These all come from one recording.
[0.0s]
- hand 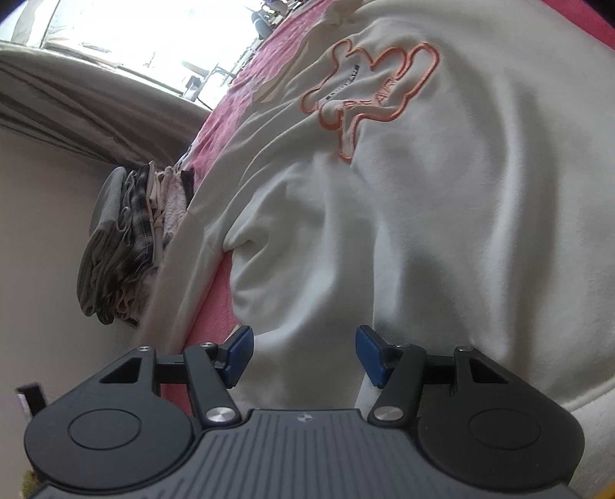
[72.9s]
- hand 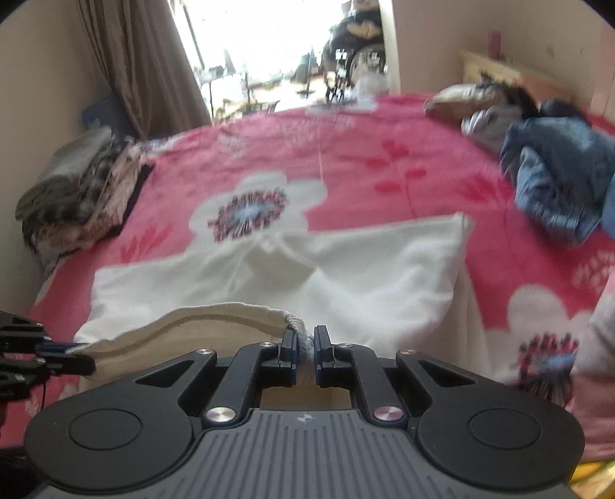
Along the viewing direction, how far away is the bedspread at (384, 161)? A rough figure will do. Along the camera's viewing axis, the bedspread at (384, 161) is 49 cm out.
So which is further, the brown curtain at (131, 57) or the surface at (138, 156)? As for the brown curtain at (131, 57) and the surface at (138, 156), the farther away is the brown curtain at (131, 57).
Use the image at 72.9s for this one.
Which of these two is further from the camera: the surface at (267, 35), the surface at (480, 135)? Looking at the surface at (267, 35) and the surface at (480, 135), the one further back is the surface at (267, 35).
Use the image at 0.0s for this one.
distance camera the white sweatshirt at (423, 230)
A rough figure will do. The camera sees the white sweatshirt at (423, 230) at a depth of 14 cm.
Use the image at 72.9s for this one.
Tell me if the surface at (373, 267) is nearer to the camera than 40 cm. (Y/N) Y
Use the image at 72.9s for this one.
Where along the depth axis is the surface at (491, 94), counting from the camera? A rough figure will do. The camera is separated from the surface at (491, 94) by 45 cm.
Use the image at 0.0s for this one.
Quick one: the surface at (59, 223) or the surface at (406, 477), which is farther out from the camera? Comparing the surface at (59, 223) and the surface at (406, 477), the more distant object is the surface at (59, 223).
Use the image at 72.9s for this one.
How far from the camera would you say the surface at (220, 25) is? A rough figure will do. Measured from the camera, the surface at (220, 25) is 217 cm away.
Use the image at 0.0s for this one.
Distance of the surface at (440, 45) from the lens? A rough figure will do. The distance between the lens and the surface at (440, 45) is 15 cm.
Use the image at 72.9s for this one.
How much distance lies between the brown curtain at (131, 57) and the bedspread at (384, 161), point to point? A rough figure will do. distance from the brown curtain at (131, 57) to the bedspread at (384, 161) is roughly 164 cm
